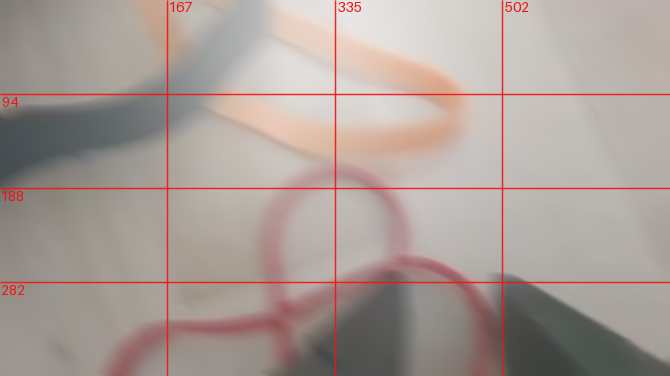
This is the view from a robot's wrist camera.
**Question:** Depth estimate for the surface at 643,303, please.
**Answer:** about 9.4 centimetres

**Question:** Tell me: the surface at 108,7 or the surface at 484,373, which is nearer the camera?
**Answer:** the surface at 484,373

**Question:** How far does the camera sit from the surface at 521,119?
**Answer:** about 10.4 centimetres

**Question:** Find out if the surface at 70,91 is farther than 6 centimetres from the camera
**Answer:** yes

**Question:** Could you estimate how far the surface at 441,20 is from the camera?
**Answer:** about 11.0 centimetres

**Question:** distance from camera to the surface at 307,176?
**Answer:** about 10.2 centimetres

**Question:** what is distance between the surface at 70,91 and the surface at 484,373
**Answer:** about 9.1 centimetres

